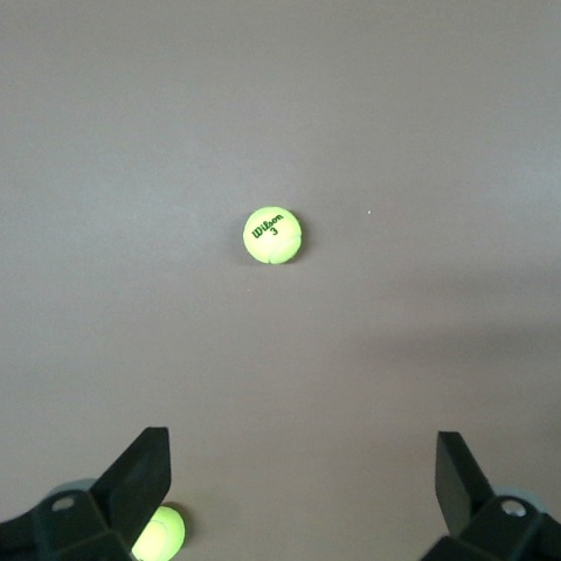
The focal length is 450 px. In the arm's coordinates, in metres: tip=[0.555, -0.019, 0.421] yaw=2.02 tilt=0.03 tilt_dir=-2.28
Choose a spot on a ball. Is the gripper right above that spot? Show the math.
Ball: at (272, 234)
Going straight down, the gripper lands at: (328, 312)
Gap right in the picture ≈ -0.060 m
Gap up in the picture ≈ 0.100 m
Picture right, in the arm's axes = (cos(yaw), sin(yaw)) = (cos(2.02), sin(2.02)) = (-0.434, 0.901)
Picture up, in the arm's axes = (-sin(yaw), cos(yaw)) = (-0.901, -0.434)
Move = gap right × picture right + gap up × picture up = -0.060 × (-0.434, 0.901) + 0.100 × (-0.901, -0.434) = (-0.064, -0.097) m
New position = tip + move = (0.555, -0.019) + (-0.064, -0.097) = (0.491, -0.116) m
Length of the move = √((-0.064)² + (-0.097)²) = 0.116 m
Lined up (within 0.02 m)? 0.116 ≥ 0.02, so no
